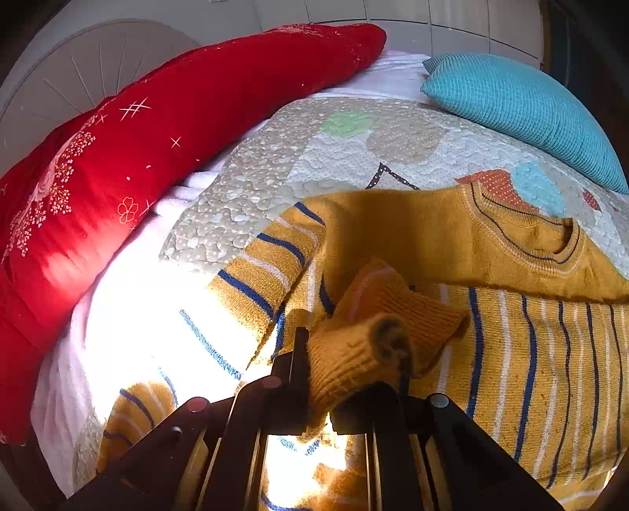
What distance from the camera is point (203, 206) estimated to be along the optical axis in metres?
0.228

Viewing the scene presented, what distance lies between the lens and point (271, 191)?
0.229 metres

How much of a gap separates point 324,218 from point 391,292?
8.2cm

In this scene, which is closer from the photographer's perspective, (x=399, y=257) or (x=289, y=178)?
(x=399, y=257)

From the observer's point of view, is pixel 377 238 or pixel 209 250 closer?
pixel 377 238

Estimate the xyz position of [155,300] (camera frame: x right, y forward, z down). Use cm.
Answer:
(-13.9, 18.3, 2.7)

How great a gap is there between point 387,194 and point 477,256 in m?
0.092

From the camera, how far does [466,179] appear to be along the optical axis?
20.0 cm

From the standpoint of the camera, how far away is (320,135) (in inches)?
10.60

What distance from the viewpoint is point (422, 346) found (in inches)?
3.90

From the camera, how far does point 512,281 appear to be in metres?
0.133

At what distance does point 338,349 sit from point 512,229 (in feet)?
0.630

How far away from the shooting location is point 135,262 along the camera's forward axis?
0.732ft

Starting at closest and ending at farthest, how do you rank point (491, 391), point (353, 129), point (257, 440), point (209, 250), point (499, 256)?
point (257, 440) < point (491, 391) < point (499, 256) < point (209, 250) < point (353, 129)

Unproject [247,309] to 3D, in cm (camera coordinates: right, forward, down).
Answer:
(-4.0, 14.9, 2.5)

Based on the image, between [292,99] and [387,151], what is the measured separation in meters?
0.241

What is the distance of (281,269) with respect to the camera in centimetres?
15.8
